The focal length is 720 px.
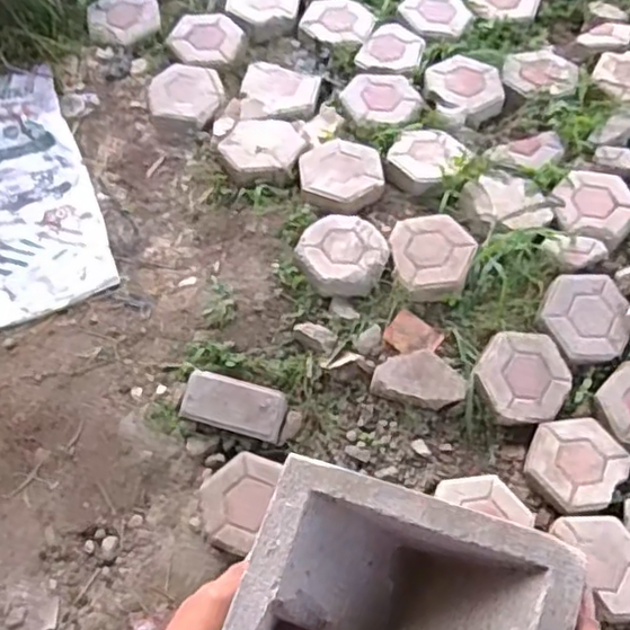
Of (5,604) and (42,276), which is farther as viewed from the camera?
(42,276)

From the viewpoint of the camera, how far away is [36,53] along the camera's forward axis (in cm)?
213.2

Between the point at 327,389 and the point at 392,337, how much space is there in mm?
190

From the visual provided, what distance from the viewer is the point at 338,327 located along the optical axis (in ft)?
5.202

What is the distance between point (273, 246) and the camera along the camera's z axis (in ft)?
5.570

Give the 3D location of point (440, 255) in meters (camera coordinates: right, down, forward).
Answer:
(0.282, -0.127, 1.642)

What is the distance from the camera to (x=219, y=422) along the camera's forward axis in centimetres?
148.5

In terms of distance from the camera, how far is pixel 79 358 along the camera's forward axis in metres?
1.565

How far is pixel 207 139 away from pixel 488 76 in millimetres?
770

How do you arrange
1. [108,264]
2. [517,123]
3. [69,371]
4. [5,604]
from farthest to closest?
[517,123], [108,264], [69,371], [5,604]

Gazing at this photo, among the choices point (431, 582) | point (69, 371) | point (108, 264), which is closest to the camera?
point (431, 582)

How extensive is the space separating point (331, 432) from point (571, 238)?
715 millimetres

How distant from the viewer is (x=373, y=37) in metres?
2.095

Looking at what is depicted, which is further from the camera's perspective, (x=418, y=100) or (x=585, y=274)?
(x=418, y=100)

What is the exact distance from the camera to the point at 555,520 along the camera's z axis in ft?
4.638

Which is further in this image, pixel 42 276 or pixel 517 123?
pixel 517 123

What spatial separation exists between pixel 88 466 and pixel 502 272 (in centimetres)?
99.1

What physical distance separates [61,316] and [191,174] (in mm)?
503

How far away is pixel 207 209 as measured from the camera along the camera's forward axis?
1.812 meters

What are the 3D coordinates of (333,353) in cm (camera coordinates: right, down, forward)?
(3.9, 8.9, 155.3)

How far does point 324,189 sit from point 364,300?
1.053 feet

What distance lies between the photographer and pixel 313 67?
2.053 metres

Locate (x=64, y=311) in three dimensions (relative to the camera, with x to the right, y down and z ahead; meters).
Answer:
(-0.571, -0.001, 1.651)
